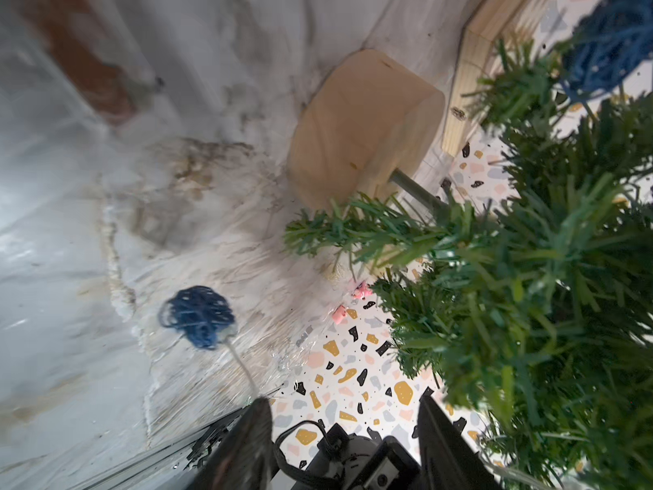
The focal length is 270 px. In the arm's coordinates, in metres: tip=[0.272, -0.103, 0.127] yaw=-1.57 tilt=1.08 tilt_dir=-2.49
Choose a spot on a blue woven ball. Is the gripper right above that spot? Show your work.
Blue woven ball: pixel (621, 36)
Spot straight below the gripper: (149, 202)
Error right in the picture ≈ 0.131 m
Error up in the picture ≈ 0.048 m
Picture right, in the arm's axes = (cos(yaw), sin(yaw)) = (cos(-1.57), sin(-1.57)) = (0.001, -1.000)
Picture up, in the arm's axes = (-sin(yaw), cos(yaw)) = (1.000, 0.001)
Move = error right × picture right + error up × picture up = 0.131 × (0.001, -1.000) + 0.048 × (1.000, 0.001) = (0.048, -0.131) m
Target = tip + move = (0.272, -0.103) + (0.048, -0.131) = (0.320, -0.234) m
Distance to move = √(0.048² + (-0.131)²) = 0.140 m
Lined up (within 0.02 m)? 0.140 ≥ 0.02, so no
